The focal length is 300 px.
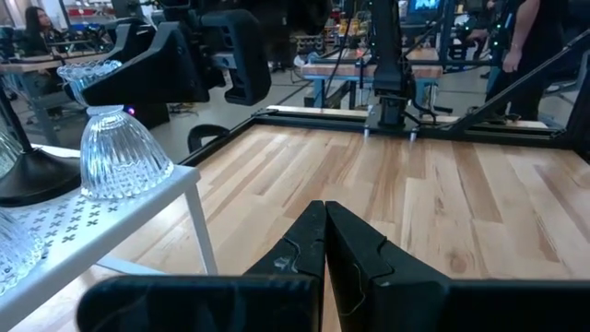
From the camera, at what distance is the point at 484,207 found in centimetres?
45.0

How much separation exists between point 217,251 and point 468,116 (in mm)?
597

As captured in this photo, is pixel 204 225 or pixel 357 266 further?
pixel 204 225

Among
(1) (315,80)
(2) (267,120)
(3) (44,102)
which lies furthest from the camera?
(3) (44,102)

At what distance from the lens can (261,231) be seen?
423 mm

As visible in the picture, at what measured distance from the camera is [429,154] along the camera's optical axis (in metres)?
0.628

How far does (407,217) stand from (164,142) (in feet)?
10.698

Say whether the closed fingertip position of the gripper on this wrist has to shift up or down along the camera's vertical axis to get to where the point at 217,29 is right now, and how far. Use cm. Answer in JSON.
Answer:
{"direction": "up", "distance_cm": 11.3}

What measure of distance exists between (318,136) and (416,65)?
3.998ft

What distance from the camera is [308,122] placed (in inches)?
31.50

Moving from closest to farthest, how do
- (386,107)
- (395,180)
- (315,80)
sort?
(395,180)
(386,107)
(315,80)

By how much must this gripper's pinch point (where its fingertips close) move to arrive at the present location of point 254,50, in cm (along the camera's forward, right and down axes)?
(9.3, -3.9, -9.9)

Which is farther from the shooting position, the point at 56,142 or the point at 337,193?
the point at 56,142

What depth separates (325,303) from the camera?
31.4cm

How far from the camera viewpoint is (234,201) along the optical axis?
49.9 cm

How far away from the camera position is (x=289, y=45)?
0.328 metres

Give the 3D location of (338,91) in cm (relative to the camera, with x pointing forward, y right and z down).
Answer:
(224.0, 31.3, -57.5)

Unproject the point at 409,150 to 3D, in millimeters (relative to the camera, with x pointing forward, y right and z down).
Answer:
(647, 245, -38)

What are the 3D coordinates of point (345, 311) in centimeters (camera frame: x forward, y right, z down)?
(7.7, 1.3, 3.7)

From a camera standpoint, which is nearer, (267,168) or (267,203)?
(267,203)

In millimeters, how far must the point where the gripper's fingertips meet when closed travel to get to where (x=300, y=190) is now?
411

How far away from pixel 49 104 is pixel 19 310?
3.761m

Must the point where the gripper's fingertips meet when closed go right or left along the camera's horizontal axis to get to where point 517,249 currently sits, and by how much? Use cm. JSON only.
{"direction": "right", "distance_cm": 26.6}

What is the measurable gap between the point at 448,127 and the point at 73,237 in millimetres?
714

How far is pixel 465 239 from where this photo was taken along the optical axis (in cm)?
39.1

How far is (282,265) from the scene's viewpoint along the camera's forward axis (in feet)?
0.205

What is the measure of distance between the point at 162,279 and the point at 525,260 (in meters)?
0.441
